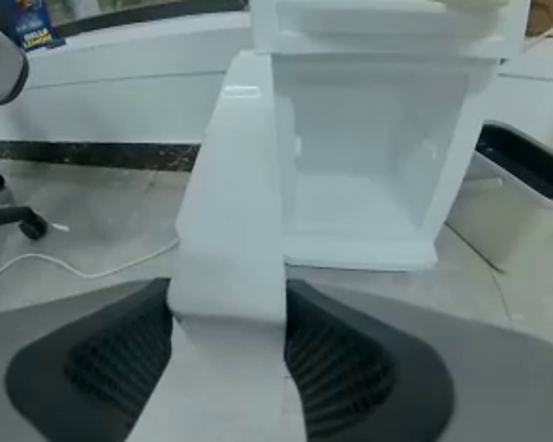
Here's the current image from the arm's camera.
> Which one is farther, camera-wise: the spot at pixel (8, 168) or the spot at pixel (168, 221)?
The spot at pixel (8, 168)
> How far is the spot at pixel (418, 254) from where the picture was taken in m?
0.506 m
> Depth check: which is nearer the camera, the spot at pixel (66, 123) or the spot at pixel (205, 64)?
The spot at pixel (205, 64)
